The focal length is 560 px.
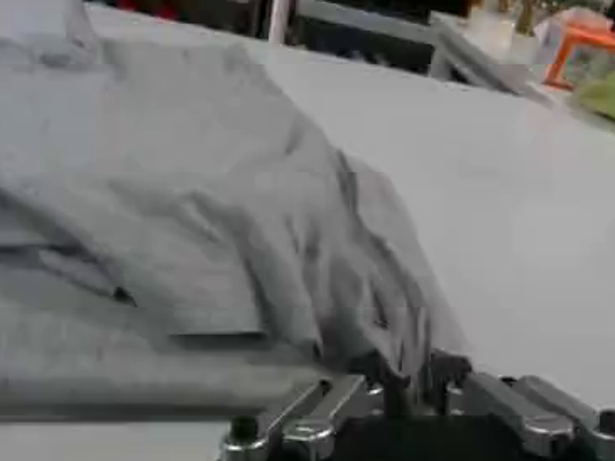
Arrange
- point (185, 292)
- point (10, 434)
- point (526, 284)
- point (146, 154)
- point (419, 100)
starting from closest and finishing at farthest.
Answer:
1. point (10, 434)
2. point (185, 292)
3. point (526, 284)
4. point (146, 154)
5. point (419, 100)

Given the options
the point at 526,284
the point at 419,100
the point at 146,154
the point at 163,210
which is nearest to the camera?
the point at 163,210

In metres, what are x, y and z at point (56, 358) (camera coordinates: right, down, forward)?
(-0.085, 0.045, 0.207)

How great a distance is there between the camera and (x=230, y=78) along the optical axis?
50.7 cm

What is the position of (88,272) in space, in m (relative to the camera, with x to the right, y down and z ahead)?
(-0.088, 0.017, 0.243)

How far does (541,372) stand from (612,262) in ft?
0.519

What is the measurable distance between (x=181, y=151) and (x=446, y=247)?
0.175 metres

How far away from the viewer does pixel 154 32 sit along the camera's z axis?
0.575 m

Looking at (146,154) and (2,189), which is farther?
(146,154)

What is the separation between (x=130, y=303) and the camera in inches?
9.42

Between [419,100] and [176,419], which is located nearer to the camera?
[176,419]

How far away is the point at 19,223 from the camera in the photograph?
248 millimetres

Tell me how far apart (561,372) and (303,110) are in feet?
0.999

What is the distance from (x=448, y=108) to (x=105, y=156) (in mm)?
373

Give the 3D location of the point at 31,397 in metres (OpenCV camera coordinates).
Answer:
(-0.088, 0.054, 0.194)

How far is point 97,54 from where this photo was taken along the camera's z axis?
0.469 meters

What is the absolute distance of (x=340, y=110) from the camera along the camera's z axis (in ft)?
1.656

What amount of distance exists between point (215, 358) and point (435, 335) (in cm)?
9.3

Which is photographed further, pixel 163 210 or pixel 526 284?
pixel 526 284

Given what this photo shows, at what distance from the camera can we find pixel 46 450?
0.180 metres

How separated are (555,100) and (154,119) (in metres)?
0.594

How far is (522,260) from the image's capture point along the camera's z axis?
0.337m

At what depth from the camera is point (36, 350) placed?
20.9cm
